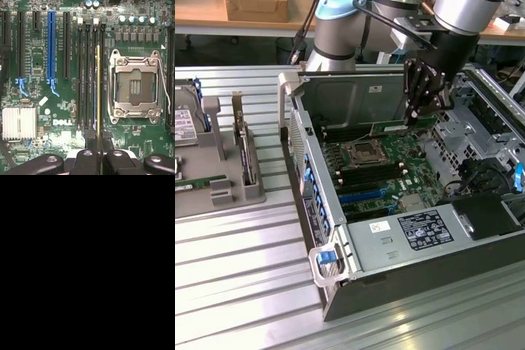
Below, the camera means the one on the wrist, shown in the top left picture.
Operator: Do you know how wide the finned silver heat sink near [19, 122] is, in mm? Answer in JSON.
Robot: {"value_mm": 46}
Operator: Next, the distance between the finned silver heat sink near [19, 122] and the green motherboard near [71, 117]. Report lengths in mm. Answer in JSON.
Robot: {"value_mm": 70}
